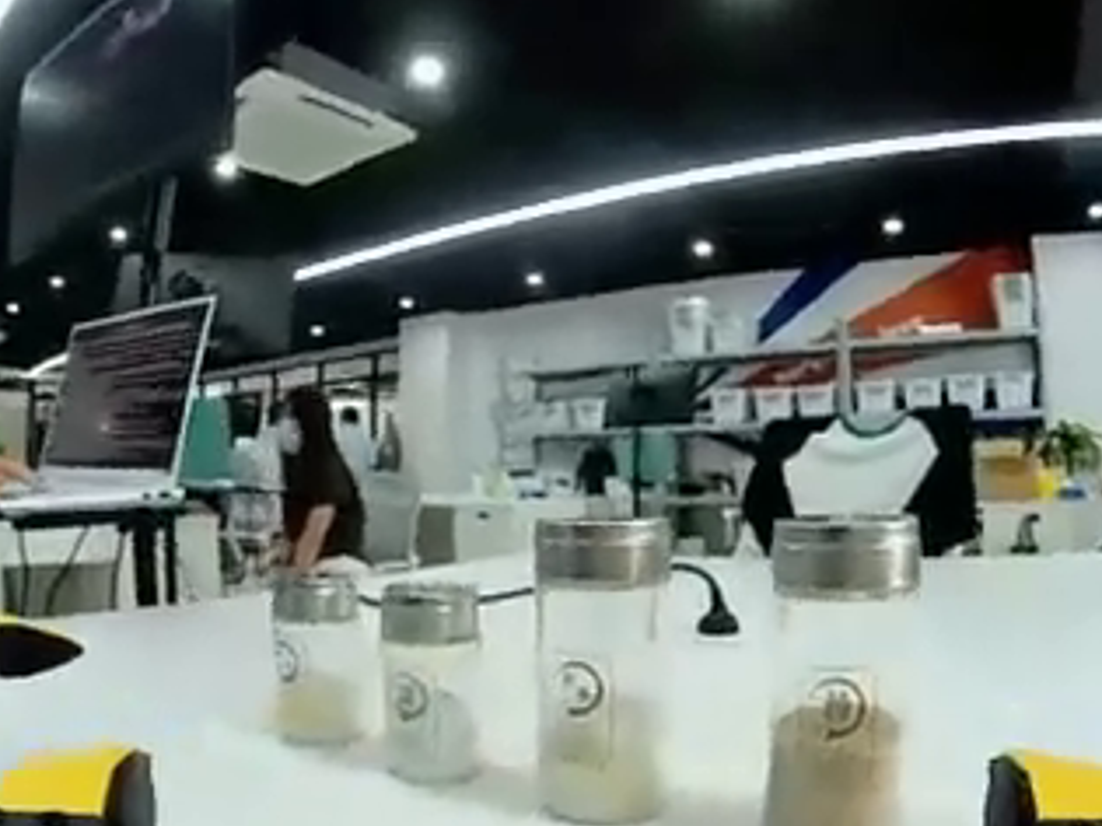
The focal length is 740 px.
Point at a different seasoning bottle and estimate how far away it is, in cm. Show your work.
Pixel: (603, 572)
Edge pixels: (540, 672), (659, 672)
Size in pixels = 659 - 540 = 119 px
Real size ≈ 4.5 cm
Distance = focal length · real size / size in pixels = 740 · 4.5 / 119 = 28.0 cm
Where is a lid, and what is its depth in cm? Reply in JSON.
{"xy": [823, 554], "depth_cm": 22.7}
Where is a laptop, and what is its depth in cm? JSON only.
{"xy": [131, 365], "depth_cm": 83.9}
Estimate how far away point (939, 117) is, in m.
3.56
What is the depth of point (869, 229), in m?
5.00
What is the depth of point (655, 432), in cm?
415.9
